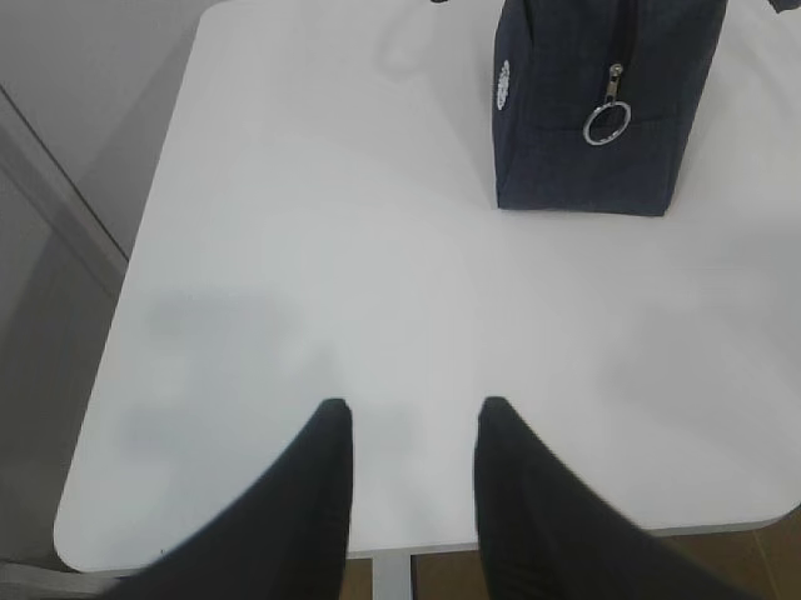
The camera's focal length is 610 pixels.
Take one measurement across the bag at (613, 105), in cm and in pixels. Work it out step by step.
Actual size ≈ 14.1 cm
Opposite edges: (493, 103), (696, 108)
Apparent size = sqrt((696 - 493)^2 + (108 - 103)^2) = 203 px
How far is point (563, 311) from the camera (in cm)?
40.9
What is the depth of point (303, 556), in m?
0.074
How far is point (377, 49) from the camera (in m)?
0.613
